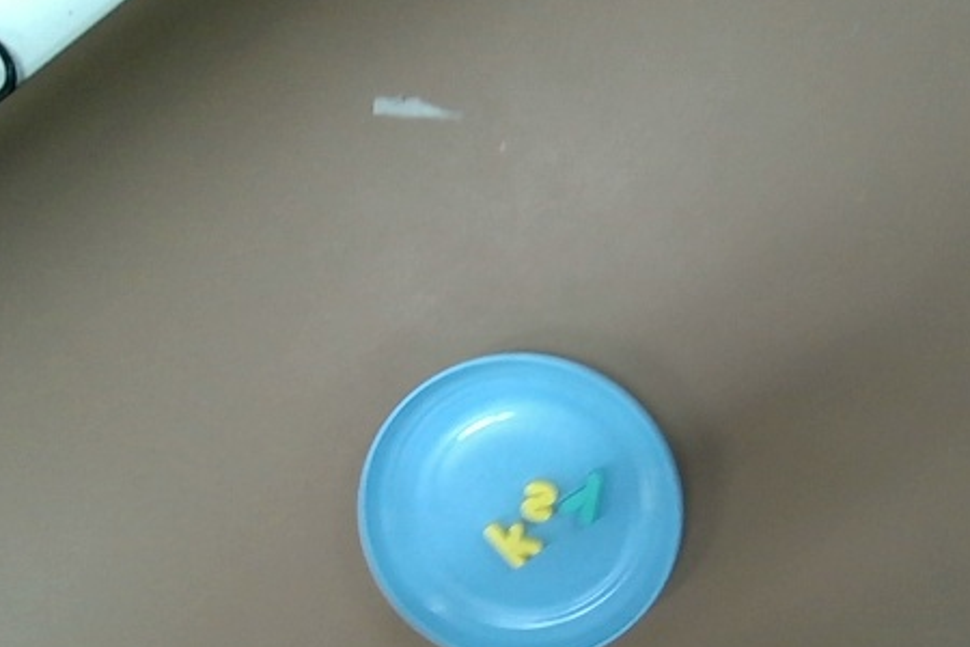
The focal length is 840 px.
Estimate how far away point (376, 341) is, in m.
0.524
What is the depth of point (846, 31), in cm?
47.9
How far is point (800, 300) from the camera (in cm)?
50.4
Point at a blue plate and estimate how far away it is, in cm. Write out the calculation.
Location: (468, 432)
Edges: (358, 510), (684, 510)
Apparent size = 684 − 358 = 326 px
Physical size ≈ 19.9 cm
Distance from the camera = focal length × physical size ÷ apparent size = 840 × 19.9 ÷ 326 = 51.3 cm
